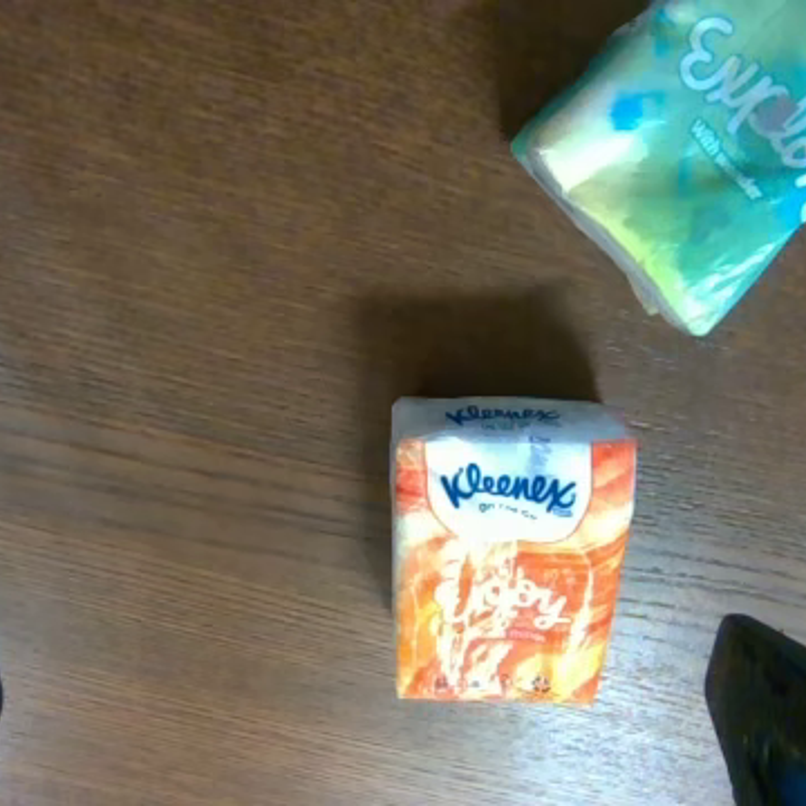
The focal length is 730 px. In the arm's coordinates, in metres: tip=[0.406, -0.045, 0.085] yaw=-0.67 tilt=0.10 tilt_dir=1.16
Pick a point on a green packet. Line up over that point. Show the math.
Green packet: at (746, 101)
Going straight down, the gripper lands at: (365, 409)
Offset right in the picture: about 0.067 m
Offset up in the picture: about 0.071 m
Picture right, in the arm's axes = (cos(yaw), sin(yaw)) = (cos(-0.67), sin(-0.67)) = (0.784, -0.621)
Picture up, in the arm's axes = (-sin(yaw), cos(yaw)) = (0.621, 0.784)
Move = offset right * picture right + offset up * picture up = 0.067 * (0.784, -0.621) + 0.071 * (0.621, 0.784) = (0.097, 0.014) m
New position = tip + move = (0.406, -0.045) + (0.097, 0.014) = (0.503, -0.031) m
Length of the move = sqrt(0.097^2 + 0.014^2) = 0.098 m
Lined up before moving (within 0.02 m)? 0.098 >= 0.02, so no
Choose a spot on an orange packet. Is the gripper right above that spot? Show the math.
Orange packet: at (513, 466)
Going straight down, the gripper lands at: (365, 409)
Offset right in the picture: about 0.033 m
Offset up in the picture: about -0.001 m
Picture right, in the arm's axes = (cos(yaw), sin(yaw)) = (cos(-0.67), sin(-0.67)) = (0.784, -0.621)
Picture up, in the arm's axes = (-sin(yaw), cos(yaw)) = (0.621, 0.784)
Move = offset right * picture right + offset up * picture up = 0.033 * (0.784, -0.621) + (-0.001) * (0.621, 0.784) = (0.025, -0.021) m
New position = tip + move = (0.406, -0.045) + (0.025, -0.021) = (0.431, -0.066) m
Length of the move = sqrt(0.025^2 + (-0.021)^2) = 0.033 m
Lined up (within 0.02 m)? 0.033 >= 0.02, so no
